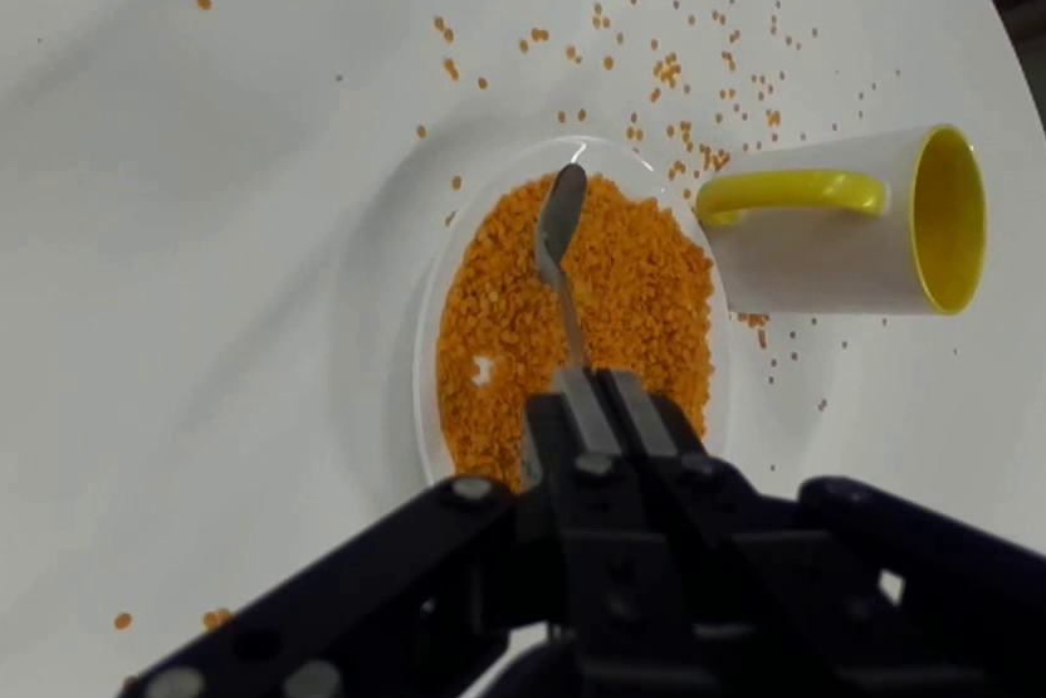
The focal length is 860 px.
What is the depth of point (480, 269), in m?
0.307
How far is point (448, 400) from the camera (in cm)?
30.2
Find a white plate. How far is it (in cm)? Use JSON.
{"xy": [428, 374], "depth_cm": 30.3}
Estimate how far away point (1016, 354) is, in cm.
69.0
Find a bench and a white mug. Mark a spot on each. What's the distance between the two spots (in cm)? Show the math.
Bench: at (77, 435), depth ≈ 22.9 cm
White mug: at (822, 259), depth ≈ 37.0 cm
Difference across the image ≈ 26.9 cm
Depth difference = 37.0 - 22.9 = 14.1 cm
Distance = √(difference across the image² + depth difference²) = √(26.9² + 14.1²) = 30.4 cm
